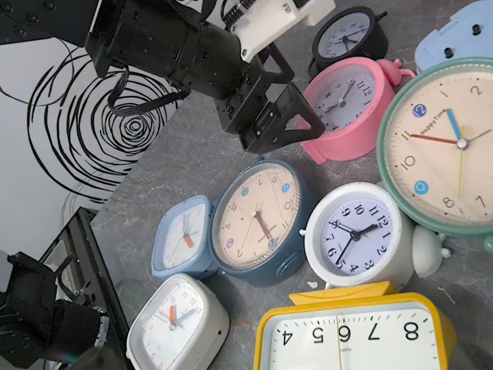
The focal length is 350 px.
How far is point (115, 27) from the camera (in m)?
0.250
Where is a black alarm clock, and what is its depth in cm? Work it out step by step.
Pixel: (351, 35)
Edges: (312, 47), (381, 28)
Size in the image = sqrt((381 - 312)**2 + (47 - 28)**2) = 72 px
True size ~ 9.0 cm
Distance from the camera = focal length * true size / size in the image = 350 * 9.0 / 72 = 43.8 cm
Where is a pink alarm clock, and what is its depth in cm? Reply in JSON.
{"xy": [351, 92], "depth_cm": 38.8}
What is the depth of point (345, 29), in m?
0.447
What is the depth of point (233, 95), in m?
0.319
